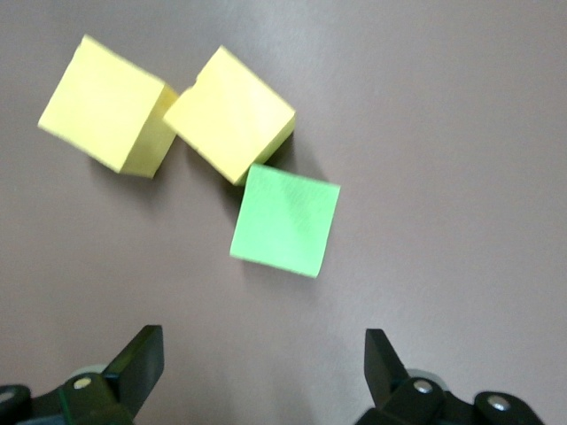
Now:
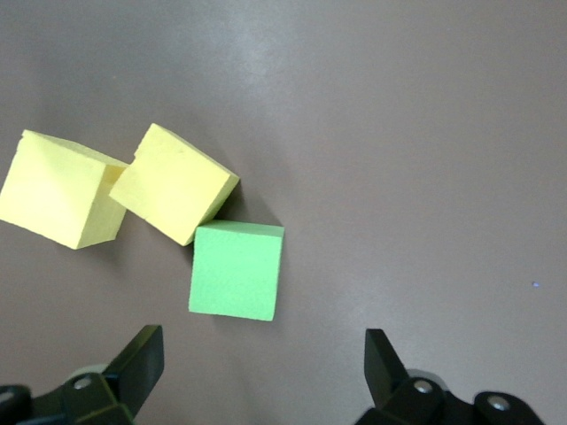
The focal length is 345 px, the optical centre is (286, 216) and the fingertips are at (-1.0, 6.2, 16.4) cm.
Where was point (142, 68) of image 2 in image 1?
[207, 1]
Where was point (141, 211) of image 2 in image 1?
[194, 138]
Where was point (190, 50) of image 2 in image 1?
out of view
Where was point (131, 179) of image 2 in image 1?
[188, 104]
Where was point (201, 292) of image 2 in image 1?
[246, 236]
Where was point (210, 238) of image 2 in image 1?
[263, 179]
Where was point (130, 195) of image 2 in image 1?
[185, 120]
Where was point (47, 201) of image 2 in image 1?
[97, 114]
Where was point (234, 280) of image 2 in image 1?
[284, 227]
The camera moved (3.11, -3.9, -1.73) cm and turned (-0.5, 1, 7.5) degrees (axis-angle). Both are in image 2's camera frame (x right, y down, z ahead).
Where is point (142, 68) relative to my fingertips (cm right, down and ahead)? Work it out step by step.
Match in image 1: (207, 1)
Lens distortion: small
Corrected for the turn = (207, 1) rotated by (0.5, -1, -7.5) degrees = (172, 8)
Shift in y = 8 - 68 = -60 px
Pixels from centre = 8 - 216 = -208 px
Depth = (focal length * move down - pixels from centre * move ahead) / shift = (345 * (-3.9) - (-208) * (-1.73)) / (-60) = (-1345.5 - 359.84) / (-60) = -1705.34 / (-60) = 28.4 cm
Right of the camera ≈ -12.0 cm
Down from the camera ≈ -12.4 cm
Offset = (right, down, depth) - fingertips = (-12.0, -12.4, 28.4) - (-1.0, 6.2, 16.4) = (-11.0, -18.6, 12.0) cm
Would closing now pinch that exact spot? no
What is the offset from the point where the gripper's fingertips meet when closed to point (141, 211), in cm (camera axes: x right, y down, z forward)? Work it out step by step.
Match in image 1: (194, 138)
Lens distortion: small
Corrected for the turn = (194, 138) rotated by (0.5, -1, -7.5) degrees = (178, 148)
Shift in y = 148 - 211 = -63 px
Pixels from centre = 148 - 216 = -68 px
Depth = (focal length * move down - pixels from centre * move ahead) / shift = (345 * (-3.9) - (-68) * (-1.73)) / (-63) = (-1345.5 - 117.64) / (-63) = -1463.14 / (-63) = 23.2 cm
Right of the camera = (x - centre x) * depth / focal length = (141 - 286) * 23.2 / 345 = -9.8 cm
Down from the camera = (y - centre y) * depth / focal length = (211 - 216) * 23.2 / 345 = -0.3 cm
Offset = (right, down, depth) - fingertips = (-9.8, -0.3, 23.2) - (-1.0, 6.2, 16.4) = (-8.8, -6.5, 6.8) cm
Would closing now pinch that exact spot? no
